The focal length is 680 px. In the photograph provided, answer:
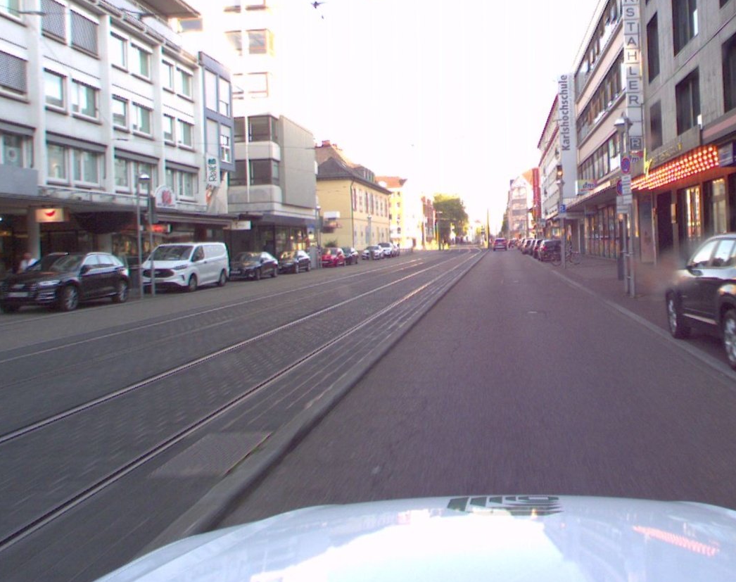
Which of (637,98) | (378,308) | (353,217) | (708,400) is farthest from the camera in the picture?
(353,217)

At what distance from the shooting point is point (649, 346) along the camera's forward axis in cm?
894

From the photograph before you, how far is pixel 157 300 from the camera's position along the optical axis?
23.5 m

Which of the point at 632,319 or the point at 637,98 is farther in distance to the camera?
the point at 637,98

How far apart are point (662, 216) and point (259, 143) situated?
33.5m

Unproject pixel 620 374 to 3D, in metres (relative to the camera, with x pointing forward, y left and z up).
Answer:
(7.29, -2.80, -0.92)

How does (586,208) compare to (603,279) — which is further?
(586,208)

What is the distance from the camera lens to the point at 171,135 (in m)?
37.3

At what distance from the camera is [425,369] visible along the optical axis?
816 centimetres

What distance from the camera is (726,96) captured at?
55.8 ft

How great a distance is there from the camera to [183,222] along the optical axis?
123ft

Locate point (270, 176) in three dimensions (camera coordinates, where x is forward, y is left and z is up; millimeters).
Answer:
(52564, 6976, 8494)

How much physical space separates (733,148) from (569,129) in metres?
40.8

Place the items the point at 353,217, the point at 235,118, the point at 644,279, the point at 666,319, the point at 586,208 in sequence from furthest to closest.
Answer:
1. the point at 353,217
2. the point at 235,118
3. the point at 586,208
4. the point at 644,279
5. the point at 666,319

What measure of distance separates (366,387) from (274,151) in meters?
47.1

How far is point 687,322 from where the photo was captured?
9.00m

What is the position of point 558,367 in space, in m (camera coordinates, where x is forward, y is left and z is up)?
(7.87, -2.25, -0.90)

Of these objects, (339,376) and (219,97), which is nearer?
(339,376)

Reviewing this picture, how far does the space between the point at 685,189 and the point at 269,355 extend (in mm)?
18722

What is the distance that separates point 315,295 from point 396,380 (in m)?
12.9

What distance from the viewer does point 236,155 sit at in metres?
52.7

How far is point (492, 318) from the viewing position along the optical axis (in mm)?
12935

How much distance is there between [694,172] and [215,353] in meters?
17.3
